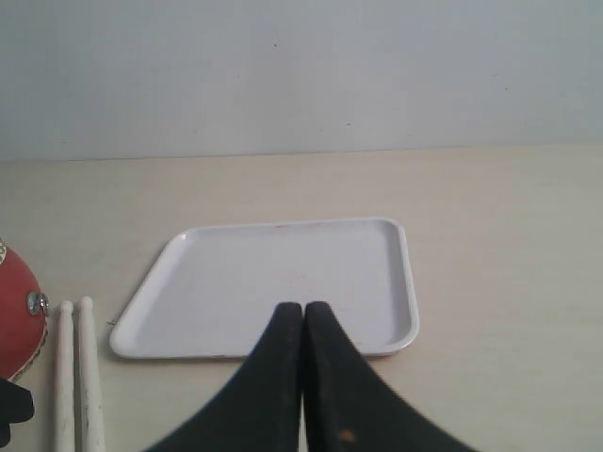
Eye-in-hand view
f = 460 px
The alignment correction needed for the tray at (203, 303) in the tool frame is 9 cm to the left and 16 cm down.
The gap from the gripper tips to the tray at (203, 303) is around 33 cm.
